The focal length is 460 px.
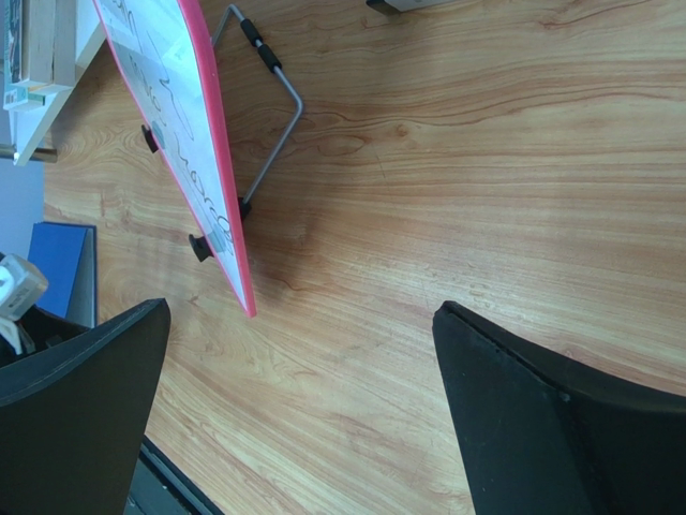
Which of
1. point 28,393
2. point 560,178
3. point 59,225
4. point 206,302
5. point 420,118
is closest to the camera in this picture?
point 28,393

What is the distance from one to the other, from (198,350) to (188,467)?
5.50 inches

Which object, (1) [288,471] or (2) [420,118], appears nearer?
(2) [420,118]

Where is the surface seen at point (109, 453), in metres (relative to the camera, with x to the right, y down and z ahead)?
(-0.053, 0.045, 0.101)

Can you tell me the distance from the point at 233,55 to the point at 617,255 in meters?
0.353

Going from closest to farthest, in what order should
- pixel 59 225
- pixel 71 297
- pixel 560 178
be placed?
pixel 560 178 → pixel 71 297 → pixel 59 225

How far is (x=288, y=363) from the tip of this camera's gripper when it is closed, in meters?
0.245

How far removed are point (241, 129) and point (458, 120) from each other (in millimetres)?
214

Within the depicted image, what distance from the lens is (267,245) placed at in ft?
1.295

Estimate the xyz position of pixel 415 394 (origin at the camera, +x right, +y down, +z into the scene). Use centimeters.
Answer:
(4.5, 8.7, 30.0)

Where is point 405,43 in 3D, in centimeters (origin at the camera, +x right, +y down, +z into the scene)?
(3.9, -13.5, 29.5)

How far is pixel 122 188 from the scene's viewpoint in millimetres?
595

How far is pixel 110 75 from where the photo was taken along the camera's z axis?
613mm

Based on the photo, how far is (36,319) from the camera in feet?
1.436

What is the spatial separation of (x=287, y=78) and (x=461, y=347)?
29.8 cm

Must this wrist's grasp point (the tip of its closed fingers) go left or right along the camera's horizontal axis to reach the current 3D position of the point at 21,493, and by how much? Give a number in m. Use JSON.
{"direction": "left", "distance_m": 0.037}

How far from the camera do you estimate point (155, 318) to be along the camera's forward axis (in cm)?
13.3

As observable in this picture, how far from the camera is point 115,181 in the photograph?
61.3 cm

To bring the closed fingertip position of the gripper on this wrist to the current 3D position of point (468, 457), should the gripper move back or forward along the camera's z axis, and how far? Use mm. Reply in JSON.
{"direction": "back", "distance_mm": 26}

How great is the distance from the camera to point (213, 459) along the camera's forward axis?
0.464 m

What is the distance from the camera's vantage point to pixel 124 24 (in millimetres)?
297

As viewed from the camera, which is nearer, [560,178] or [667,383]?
[667,383]

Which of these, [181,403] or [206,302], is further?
[181,403]

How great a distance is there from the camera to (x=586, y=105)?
0.230 metres

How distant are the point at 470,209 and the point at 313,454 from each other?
227 mm

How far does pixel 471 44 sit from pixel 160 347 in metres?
0.235

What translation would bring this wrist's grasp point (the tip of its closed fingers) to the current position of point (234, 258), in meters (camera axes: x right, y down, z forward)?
(-0.056, -0.016, 0.146)
